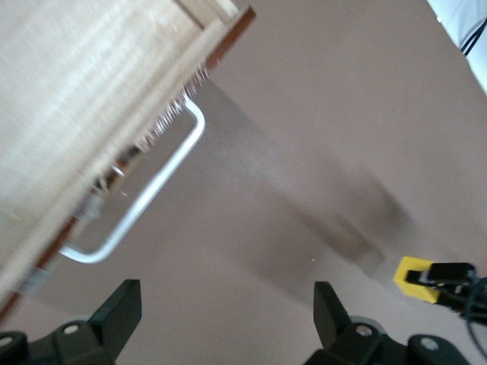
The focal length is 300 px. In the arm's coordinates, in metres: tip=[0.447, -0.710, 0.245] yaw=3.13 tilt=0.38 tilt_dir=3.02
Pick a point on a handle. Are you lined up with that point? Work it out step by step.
Handle: at (73, 252)
Spot straight below the gripper: (169, 211)
Error right in the image ≈ -0.118 m
Error up in the image ≈ -0.041 m
Image right, in the arm's axes = (cos(yaw), sin(yaw)) = (cos(3.13), sin(3.13)) = (-1.000, 0.012)
Image up, in the arm's axes = (-sin(yaw), cos(yaw)) = (-0.012, -1.000)
Move = error right * image right + error up * image up = -0.118 * (-1.000, 0.012) + (-0.041) * (-0.012, -1.000) = (0.118, 0.040) m
Goal = tip + move = (0.447, -0.710) + (0.118, 0.040) = (0.565, -0.670) m
Distance to move = sqrt(0.118^2 + 0.040^2) = 0.125 m
Lined up (within 0.02 m)? 0.125 >= 0.02, so no
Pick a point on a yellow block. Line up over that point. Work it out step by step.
Yellow block: at (415, 264)
Spot straight below the gripper: (169, 211)
Error right in the image ≈ 0.358 m
Error up in the image ≈ -0.103 m
Image right, in the arm's axes = (cos(yaw), sin(yaw)) = (cos(3.13), sin(3.13)) = (-1.000, 0.012)
Image up, in the arm's axes = (-sin(yaw), cos(yaw)) = (-0.012, -1.000)
Move = error right * image right + error up * image up = 0.358 * (-1.000, 0.012) + (-0.103) * (-0.012, -1.000) = (-0.357, 0.107) m
Goal = tip + move = (0.447, -0.710) + (-0.357, 0.107) = (0.090, -0.603) m
Distance to move = sqrt((-0.357)^2 + 0.107^2) = 0.373 m
Lined up before moving (within 0.02 m)? 0.373 >= 0.02, so no
